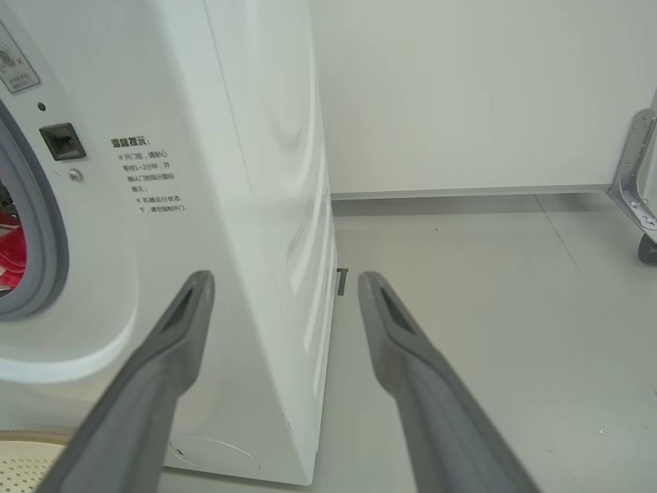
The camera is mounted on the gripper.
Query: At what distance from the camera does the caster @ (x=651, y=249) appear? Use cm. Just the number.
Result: 74.3
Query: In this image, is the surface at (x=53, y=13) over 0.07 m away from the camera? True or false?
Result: true
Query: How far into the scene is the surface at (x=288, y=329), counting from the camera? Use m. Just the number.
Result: 0.342
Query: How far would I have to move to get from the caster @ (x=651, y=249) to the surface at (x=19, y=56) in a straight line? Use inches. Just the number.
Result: 36.9
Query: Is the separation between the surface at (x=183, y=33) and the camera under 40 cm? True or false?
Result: true
